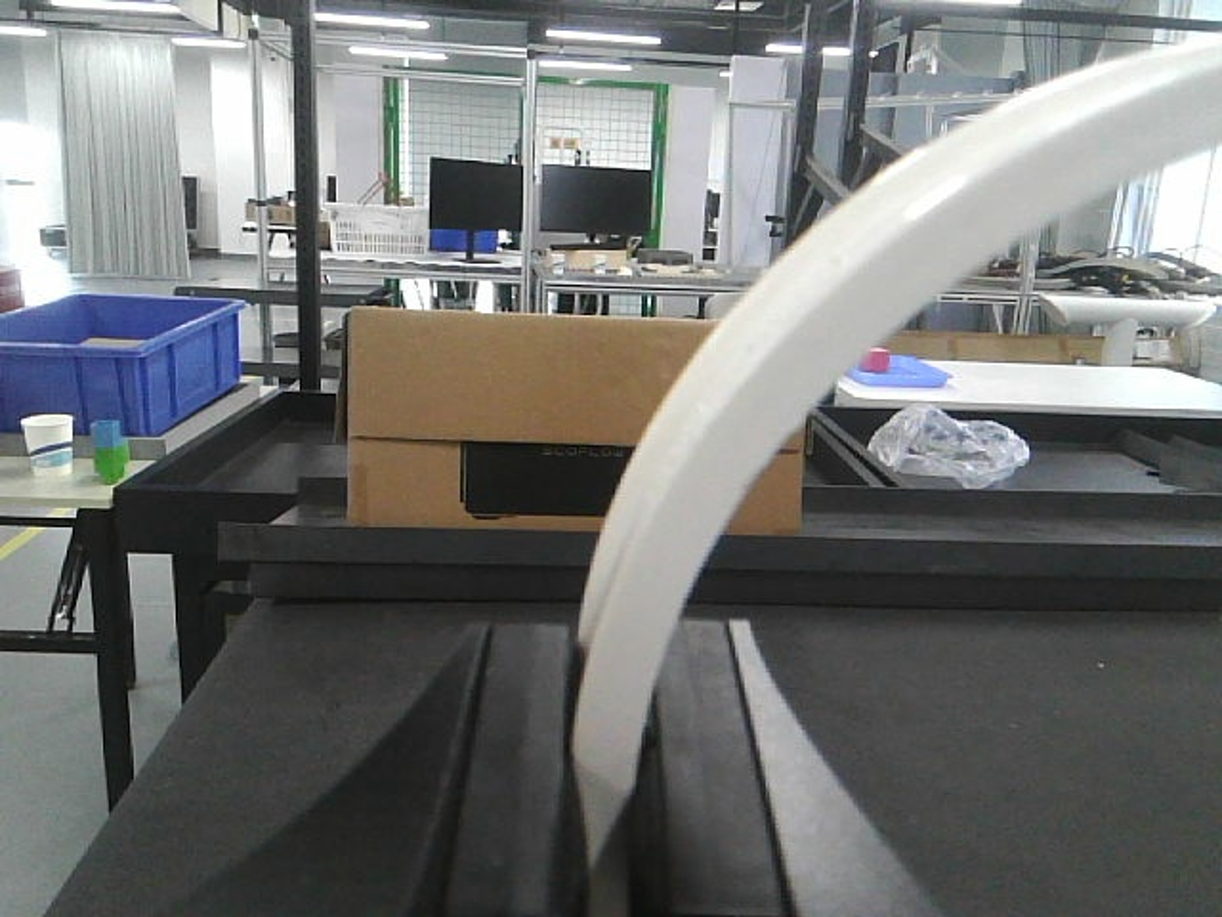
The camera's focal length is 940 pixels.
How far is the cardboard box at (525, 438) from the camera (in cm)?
93.1
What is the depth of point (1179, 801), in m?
0.678
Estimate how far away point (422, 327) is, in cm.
89.5
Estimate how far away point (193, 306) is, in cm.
174.1
